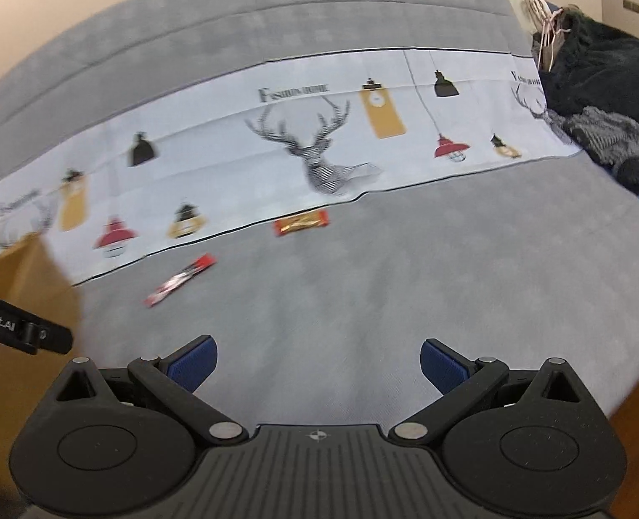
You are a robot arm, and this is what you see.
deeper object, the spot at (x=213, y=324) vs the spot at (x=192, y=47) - The spot at (x=192, y=47).
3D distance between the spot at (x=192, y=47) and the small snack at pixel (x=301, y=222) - 40.1 cm.
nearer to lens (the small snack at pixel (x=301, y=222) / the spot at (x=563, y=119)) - The small snack at pixel (x=301, y=222).
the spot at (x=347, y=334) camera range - 29.1 cm.
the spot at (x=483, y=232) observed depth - 37.6 cm.
